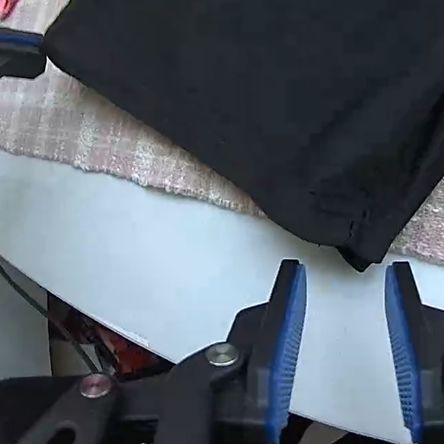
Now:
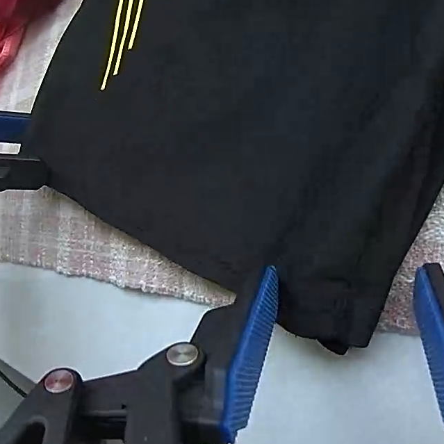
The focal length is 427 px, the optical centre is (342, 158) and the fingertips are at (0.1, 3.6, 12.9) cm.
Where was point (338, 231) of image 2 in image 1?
[364, 156]
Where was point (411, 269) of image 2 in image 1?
[440, 200]
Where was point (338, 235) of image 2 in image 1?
[364, 160]
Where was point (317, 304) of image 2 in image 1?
[336, 218]
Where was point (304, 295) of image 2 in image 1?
[325, 208]
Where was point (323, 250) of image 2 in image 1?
[348, 171]
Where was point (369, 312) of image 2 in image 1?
[386, 234]
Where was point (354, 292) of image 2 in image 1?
[375, 213]
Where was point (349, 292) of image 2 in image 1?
[369, 214]
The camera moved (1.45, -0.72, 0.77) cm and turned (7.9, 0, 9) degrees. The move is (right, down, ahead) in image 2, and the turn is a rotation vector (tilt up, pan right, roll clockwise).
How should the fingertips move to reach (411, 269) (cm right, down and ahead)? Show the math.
In image 1: (440, 200)
Lens distortion: small
Without the rotation = (440, 200) rotated by (-7.9, 0, -9) degrees = (452, 244)
Shift in x = 452 - 411 = 41 px
Pixels from centre = 452 - 342 = 110 px
Depth = (focal length * move right - pixels from centre * move ahead) / shift = (427 * 1.45 - 110 * 0.77) / 41 = (619.15 - 84.7) / 41 = 534.45 / 41 = 13.0 cm
Right of the camera: about 2.2 cm
Down from the camera: about 3.5 cm
Offset = (right, down, depth) - fingertips = (2.2, 3.5, 13.0) - (0.1, 3.6, 12.9) = (2.1, -0.1, 0.1) cm
Between the fingers? maybe
